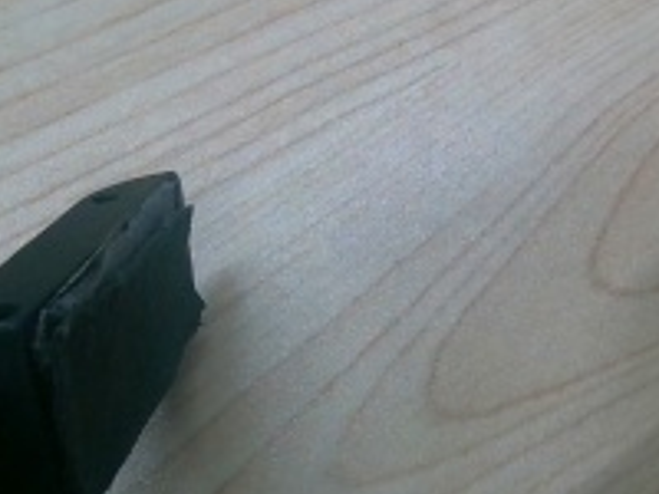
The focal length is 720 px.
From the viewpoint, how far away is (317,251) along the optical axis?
0.11 meters

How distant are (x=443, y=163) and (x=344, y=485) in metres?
0.05

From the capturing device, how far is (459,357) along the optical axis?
0.10 metres

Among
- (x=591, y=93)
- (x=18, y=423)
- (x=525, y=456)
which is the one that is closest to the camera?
(x=18, y=423)

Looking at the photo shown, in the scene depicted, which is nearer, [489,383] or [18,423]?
[18,423]

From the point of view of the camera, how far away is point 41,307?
0.214 ft

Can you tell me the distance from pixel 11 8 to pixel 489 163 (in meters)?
0.09

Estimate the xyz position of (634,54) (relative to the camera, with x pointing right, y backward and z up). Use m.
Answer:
(0.052, -0.115, 0.033)

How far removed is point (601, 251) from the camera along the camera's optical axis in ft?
0.34

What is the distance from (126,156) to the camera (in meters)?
0.12

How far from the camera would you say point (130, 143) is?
119 millimetres

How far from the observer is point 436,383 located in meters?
0.10

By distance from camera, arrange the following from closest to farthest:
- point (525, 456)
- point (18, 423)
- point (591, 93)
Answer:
1. point (18, 423)
2. point (525, 456)
3. point (591, 93)

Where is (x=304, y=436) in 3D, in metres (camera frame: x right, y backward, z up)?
(-0.003, -0.097, -0.025)

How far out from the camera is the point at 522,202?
0.350ft

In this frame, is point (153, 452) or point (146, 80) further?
point (146, 80)

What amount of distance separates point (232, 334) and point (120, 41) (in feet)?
0.19

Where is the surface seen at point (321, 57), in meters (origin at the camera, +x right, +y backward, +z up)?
(-0.001, -0.122, 0.032)

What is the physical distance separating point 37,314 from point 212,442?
0.04 metres

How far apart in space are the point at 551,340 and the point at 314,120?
2.01 inches

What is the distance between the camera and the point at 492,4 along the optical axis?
0.12 metres

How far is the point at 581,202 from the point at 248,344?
5.4 centimetres
